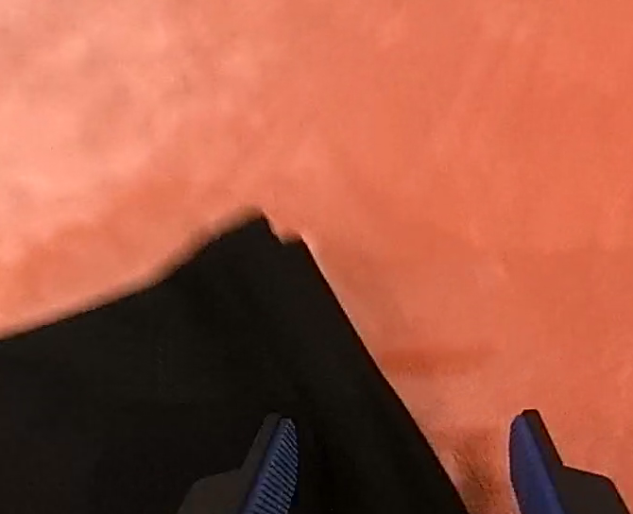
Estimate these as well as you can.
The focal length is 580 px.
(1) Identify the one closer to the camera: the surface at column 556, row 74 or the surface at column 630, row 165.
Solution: surface at column 630, row 165
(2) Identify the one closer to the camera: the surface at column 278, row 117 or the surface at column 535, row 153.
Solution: surface at column 535, row 153
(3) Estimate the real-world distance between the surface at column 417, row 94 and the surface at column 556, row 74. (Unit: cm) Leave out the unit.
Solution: 6.4
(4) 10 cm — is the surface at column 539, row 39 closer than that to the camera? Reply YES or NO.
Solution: NO.
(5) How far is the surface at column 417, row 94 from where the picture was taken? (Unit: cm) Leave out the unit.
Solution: 24.5
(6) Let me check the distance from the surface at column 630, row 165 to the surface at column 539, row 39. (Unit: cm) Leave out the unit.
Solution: 10.0
